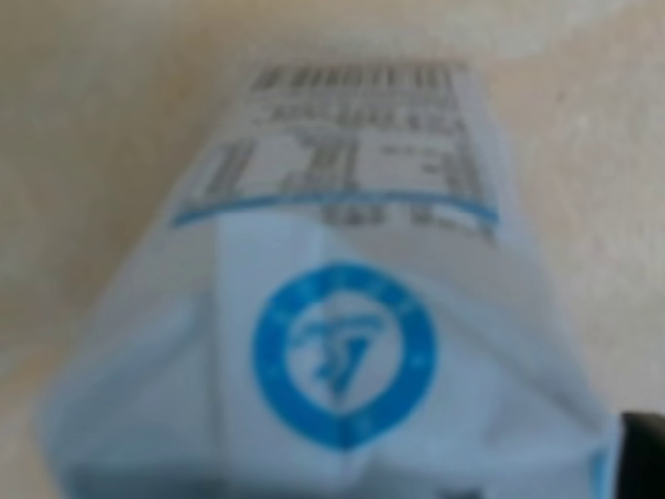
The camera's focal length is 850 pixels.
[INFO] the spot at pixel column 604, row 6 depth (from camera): 6 inches
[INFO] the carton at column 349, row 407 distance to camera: 2 inches
